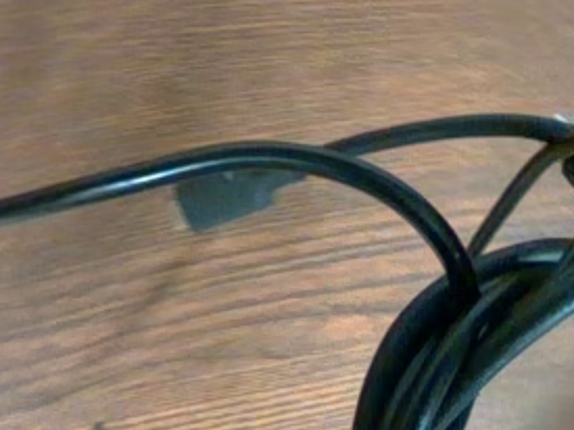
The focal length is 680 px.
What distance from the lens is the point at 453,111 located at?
23.5 cm

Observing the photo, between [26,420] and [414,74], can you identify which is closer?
[26,420]

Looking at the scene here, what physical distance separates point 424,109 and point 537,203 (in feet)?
0.18

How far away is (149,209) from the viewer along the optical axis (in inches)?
8.71

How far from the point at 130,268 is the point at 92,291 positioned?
0.01 metres

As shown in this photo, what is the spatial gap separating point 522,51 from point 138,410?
179mm

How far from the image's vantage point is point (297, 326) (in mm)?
225

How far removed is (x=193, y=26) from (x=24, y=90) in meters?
0.05

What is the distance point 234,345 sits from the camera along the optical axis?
22.2 centimetres

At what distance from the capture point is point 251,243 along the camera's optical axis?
0.22 meters

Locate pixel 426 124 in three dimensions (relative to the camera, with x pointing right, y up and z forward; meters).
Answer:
(0.048, 0.031, 0.230)

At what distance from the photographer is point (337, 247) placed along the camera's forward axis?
0.23 metres

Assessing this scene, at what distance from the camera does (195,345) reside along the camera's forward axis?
0.22 meters

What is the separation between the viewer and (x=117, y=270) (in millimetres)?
219

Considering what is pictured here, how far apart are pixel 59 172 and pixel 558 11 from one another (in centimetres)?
18.1

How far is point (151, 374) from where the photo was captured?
21.9 cm

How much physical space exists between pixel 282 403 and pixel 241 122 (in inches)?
3.66

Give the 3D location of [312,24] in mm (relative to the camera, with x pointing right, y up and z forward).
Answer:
(9, 64, 230)

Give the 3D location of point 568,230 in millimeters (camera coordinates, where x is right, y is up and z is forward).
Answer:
(104, -6, 237)
